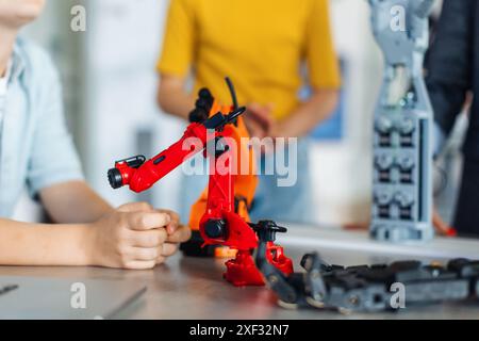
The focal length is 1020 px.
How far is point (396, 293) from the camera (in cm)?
94.7
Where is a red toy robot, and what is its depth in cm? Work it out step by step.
Location: (218, 192)
Edge pixels: (184, 132), (263, 283)
Apparent span = √((263 - 184)² + (283 - 132)²) = 170 px
Actual span ≈ 18.0 cm
Depth = focal length × actual span / apparent span = 1020 × 18.0 / 170 = 108.0 cm
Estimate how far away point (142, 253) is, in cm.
114.5
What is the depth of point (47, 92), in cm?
148.8
